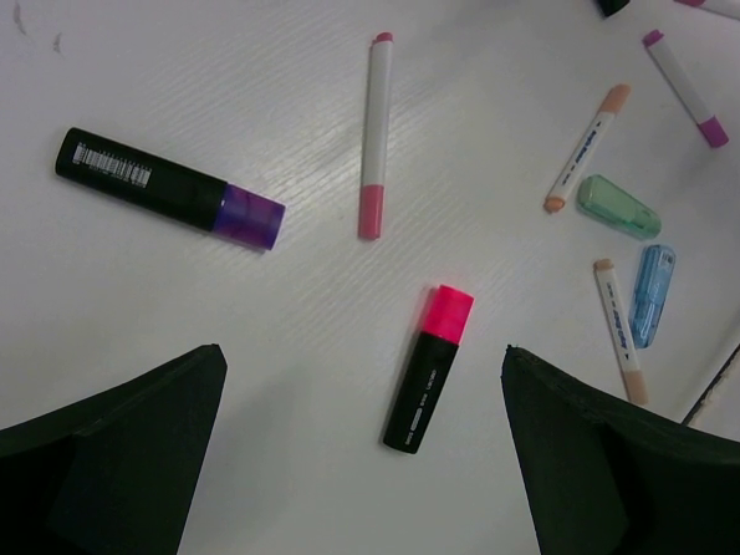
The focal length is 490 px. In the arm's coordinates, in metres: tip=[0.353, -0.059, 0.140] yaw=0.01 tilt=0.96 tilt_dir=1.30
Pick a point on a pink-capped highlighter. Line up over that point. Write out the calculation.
Pink-capped highlighter: at (656, 44)
Going straight down, the gripper lands at: (279, 341)
Offset right in the image ≈ 0.303 m
Offset up in the image ≈ 0.233 m
Image right, in the arm's axes = (cos(yaw), sin(yaw)) = (cos(0.01), sin(0.01)) = (1.000, 0.010)
Image up, in the arm's axes = (-sin(yaw), cos(yaw)) = (-0.010, 1.000)
Move = offset right · image right + offset up · image up = 0.303 · (1.000, 0.010) + 0.233 · (-0.010, 1.000) = (0.301, 0.236) m
Target = tip + move = (0.353, -0.059) + (0.301, 0.236) = (0.654, 0.177) m
Distance to move = √(0.301² + 0.236²) = 0.382 m
Lined up already (within 0.02 m)? 0.382 ≥ 0.02, so no
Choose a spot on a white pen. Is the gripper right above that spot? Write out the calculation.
White pen: at (570, 177)
Going straight down, the gripper lands at: (279, 341)
Offset right in the image ≈ 0.210 m
Offset up in the image ≈ 0.114 m
Image right, in the arm's axes = (cos(yaw), sin(yaw)) = (cos(0.01), sin(0.01)) = (1.000, 0.010)
Image up, in the arm's axes = (-sin(yaw), cos(yaw)) = (-0.010, 1.000)
Move = offset right · image right + offset up · image up = 0.210 · (1.000, 0.010) + 0.114 · (-0.010, 1.000) = (0.209, 0.116) m
Target = tip + move = (0.353, -0.059) + (0.209, 0.116) = (0.562, 0.057) m
Distance to move = √(0.209² + 0.116²) = 0.239 m
Lined up (within 0.02 m)? 0.239 ≥ 0.02, so no
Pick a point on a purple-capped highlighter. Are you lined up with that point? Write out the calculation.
Purple-capped highlighter: at (194, 198)
Going straight down, the gripper lands at: (279, 341)
Offset right in the image ≈ -0.045 m
Offset up in the image ≈ 0.072 m
Image right, in the arm's axes = (cos(yaw), sin(yaw)) = (cos(0.01), sin(0.01)) = (1.000, 0.010)
Image up, in the arm's axes = (-sin(yaw), cos(yaw)) = (-0.010, 1.000)
Move = offset right · image right + offset up · image up = -0.045 · (1.000, 0.010) + 0.072 · (-0.010, 1.000) = (-0.046, 0.072) m
Target = tip + move = (0.353, -0.059) + (-0.046, 0.072) = (0.307, 0.013) m
Distance to move = √((-0.046)² + 0.072²) = 0.085 m
Lined up (within 0.02 m)? 0.085 ≥ 0.02, so no
